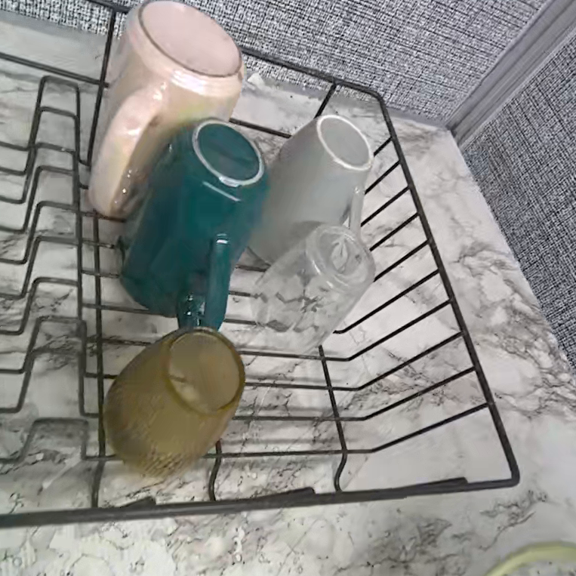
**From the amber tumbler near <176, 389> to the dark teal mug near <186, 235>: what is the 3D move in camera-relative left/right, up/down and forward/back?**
Right: 2 mm, up: 84 mm and forward: 48 mm

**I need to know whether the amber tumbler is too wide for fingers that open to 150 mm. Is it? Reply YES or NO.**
NO

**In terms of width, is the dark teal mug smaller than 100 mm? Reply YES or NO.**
YES

